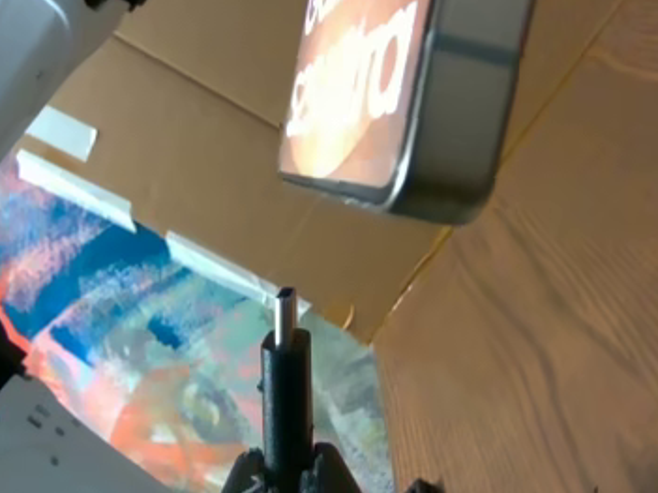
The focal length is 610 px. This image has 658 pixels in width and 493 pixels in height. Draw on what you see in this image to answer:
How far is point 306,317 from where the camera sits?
91.2 cm

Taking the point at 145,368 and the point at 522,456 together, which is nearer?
the point at 522,456

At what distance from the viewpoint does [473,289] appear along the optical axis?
698 mm

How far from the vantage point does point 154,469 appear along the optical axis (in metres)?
1.022

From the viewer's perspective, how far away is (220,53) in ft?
2.455

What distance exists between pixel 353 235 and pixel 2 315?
1.838 ft

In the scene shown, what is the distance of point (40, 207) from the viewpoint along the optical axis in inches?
32.76

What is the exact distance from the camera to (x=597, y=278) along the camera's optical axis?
51.3 cm

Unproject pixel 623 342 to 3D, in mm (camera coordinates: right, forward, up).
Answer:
(207, 448, -68)

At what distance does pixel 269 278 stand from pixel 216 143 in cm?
20.7

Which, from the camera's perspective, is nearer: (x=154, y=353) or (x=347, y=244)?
(x=347, y=244)

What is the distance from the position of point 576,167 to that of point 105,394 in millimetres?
766

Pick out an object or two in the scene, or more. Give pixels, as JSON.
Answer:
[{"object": "phone", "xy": [411, 70]}]

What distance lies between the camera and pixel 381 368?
31.98 inches

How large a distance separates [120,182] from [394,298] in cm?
41.8

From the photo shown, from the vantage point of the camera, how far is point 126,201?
0.822 meters

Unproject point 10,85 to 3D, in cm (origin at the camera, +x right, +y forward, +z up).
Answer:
(-12.2, 22.5, 6.2)

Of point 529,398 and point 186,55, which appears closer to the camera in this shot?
point 529,398
